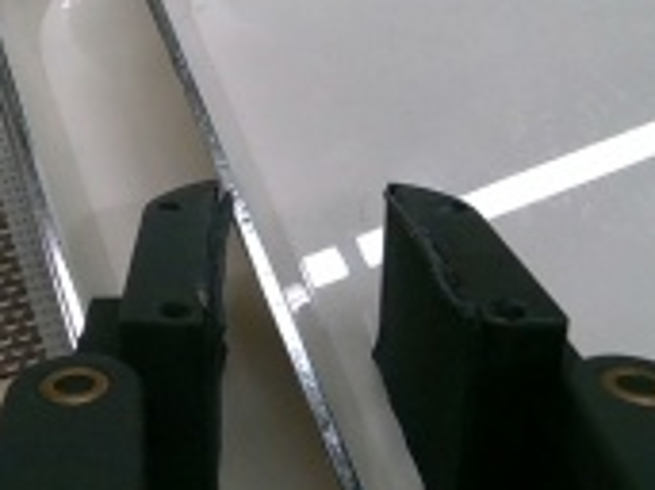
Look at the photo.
Give me the range from the camera to the surface at (361, 426). Use cm. Answer in a sentence.

It's roughly 10.4 cm from the lens.

Give me the range from the camera to the surface at (427, 426). Use cm. Answer in a sentence.

It's roughly 7.9 cm from the lens.

Give me the range from the camera to the surface at (323, 101). Use cm. Answer in a sentence.

It's roughly 13.2 cm from the lens.

Give me the range from the camera to the surface at (266, 384). Use cm. Answer in a sentence.

It's roughly 10.7 cm from the lens.

